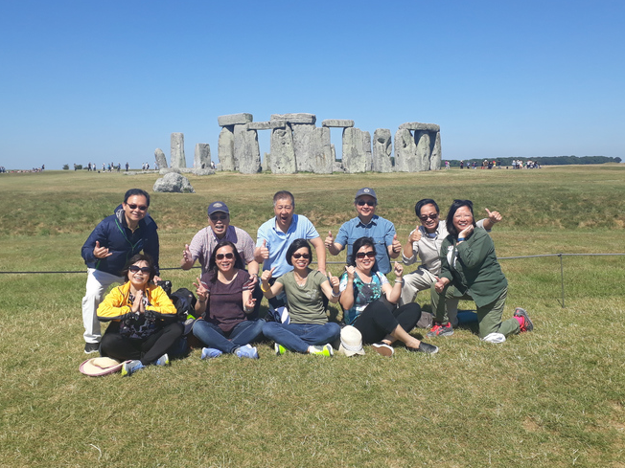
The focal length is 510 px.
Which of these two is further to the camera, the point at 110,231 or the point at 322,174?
the point at 322,174

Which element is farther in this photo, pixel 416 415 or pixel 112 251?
pixel 112 251

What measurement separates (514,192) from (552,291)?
43.8 feet

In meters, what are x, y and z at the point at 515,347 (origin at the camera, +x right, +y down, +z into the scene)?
(2.33, 1.31, 5.93)

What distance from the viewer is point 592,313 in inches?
292

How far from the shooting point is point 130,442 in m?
4.03

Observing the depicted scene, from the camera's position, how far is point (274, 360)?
5.70 m

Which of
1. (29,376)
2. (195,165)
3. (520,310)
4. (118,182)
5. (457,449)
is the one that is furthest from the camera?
(195,165)

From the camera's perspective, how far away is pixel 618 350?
18.9ft

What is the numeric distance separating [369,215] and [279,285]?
1.55 metres

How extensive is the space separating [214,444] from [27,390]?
7.39 feet

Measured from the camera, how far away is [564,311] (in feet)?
24.9

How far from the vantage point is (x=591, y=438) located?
13.1 feet

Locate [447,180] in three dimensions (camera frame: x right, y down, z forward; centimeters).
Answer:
(831, -331, 3177)

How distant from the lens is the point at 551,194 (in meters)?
20.7

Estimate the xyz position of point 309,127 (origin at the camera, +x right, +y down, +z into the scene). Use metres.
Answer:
(-0.26, -8.28, 39.99)

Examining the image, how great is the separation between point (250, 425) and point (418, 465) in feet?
4.61

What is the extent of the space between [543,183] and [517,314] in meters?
21.5

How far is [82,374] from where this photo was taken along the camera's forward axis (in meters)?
5.37

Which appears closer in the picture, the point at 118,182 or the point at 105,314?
the point at 105,314

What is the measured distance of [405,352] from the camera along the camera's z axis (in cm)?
587

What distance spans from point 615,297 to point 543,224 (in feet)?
34.4

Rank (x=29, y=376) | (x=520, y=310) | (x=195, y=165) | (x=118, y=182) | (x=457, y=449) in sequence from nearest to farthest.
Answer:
(x=457, y=449)
(x=29, y=376)
(x=520, y=310)
(x=118, y=182)
(x=195, y=165)
